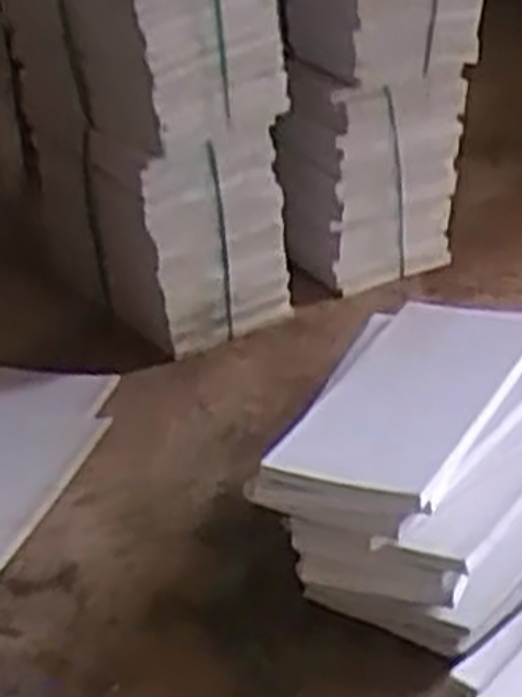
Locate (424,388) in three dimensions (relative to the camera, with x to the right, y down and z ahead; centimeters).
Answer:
(14.8, 3.7, 108.3)

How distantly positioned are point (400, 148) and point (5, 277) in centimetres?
59.1

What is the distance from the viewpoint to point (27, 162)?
5.531ft

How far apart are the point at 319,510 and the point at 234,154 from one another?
0.496 metres

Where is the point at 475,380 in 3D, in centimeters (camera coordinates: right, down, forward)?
(18.9, 2.9, 105.8)

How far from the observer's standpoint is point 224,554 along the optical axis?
1.013 meters

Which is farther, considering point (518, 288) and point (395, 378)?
point (518, 288)

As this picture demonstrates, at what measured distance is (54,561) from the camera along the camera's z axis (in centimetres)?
98.9

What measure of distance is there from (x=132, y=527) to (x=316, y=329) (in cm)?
37.6

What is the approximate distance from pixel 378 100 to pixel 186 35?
27.2 cm

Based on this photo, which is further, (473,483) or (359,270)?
(359,270)

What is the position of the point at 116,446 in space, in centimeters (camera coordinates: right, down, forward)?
(-14.8, 10.1, 121.6)

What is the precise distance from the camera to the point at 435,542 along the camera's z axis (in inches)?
32.09

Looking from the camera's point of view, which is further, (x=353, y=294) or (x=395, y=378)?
(x=353, y=294)

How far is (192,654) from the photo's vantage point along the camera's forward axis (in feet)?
2.887

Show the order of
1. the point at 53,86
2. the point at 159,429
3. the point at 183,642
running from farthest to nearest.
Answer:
the point at 53,86, the point at 159,429, the point at 183,642

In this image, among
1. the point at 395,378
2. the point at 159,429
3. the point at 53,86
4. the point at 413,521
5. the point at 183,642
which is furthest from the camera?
the point at 53,86

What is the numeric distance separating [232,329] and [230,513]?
30.2 cm

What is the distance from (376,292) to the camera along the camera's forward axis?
1.390 metres

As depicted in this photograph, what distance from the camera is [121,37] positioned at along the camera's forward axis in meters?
1.161

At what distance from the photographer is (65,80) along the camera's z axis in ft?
4.264

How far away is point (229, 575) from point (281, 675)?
14.1 cm

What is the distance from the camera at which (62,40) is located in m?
1.266
